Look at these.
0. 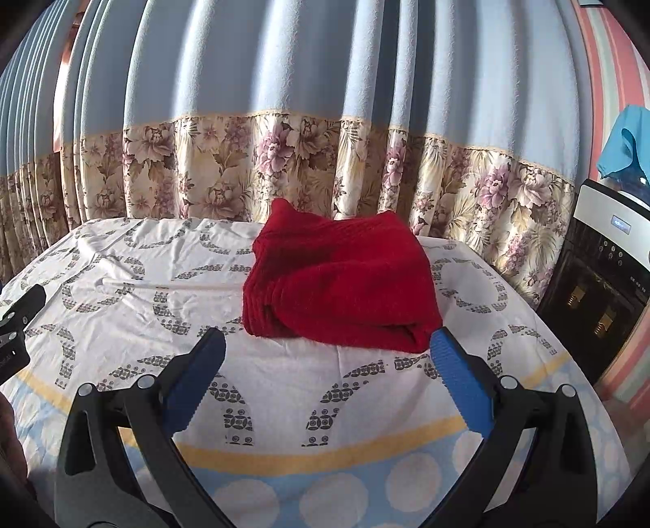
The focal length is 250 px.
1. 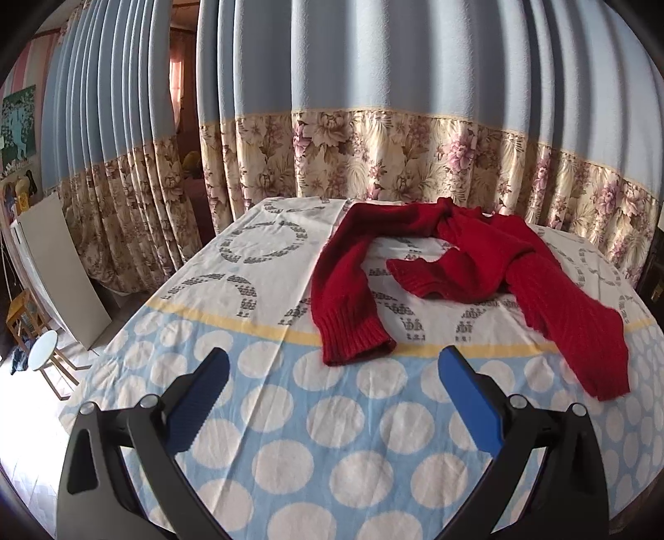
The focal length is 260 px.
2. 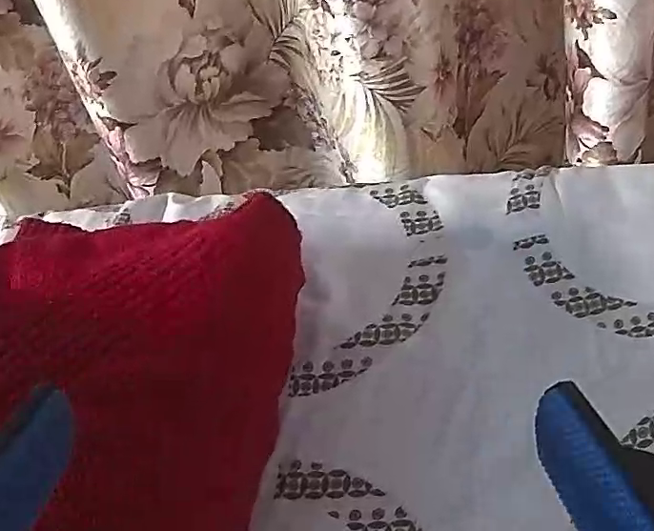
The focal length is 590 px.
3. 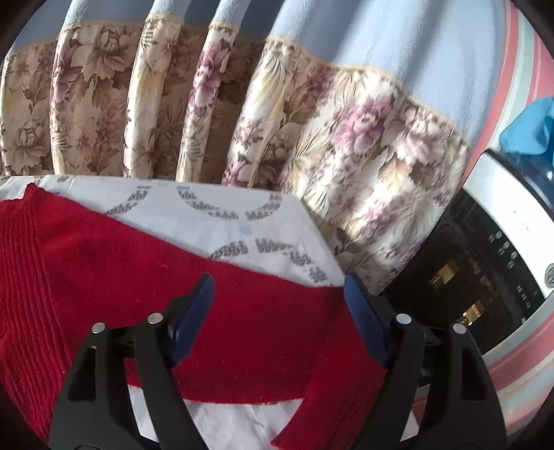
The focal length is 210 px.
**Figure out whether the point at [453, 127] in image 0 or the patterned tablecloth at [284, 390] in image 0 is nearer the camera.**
patterned tablecloth at [284, 390] in image 0

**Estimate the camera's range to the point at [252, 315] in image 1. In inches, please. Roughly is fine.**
12

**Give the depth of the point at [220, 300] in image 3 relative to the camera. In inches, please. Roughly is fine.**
7

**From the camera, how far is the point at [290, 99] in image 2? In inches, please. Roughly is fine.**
22

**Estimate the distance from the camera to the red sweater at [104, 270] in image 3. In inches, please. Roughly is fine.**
5

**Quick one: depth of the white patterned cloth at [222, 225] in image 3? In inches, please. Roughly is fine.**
9

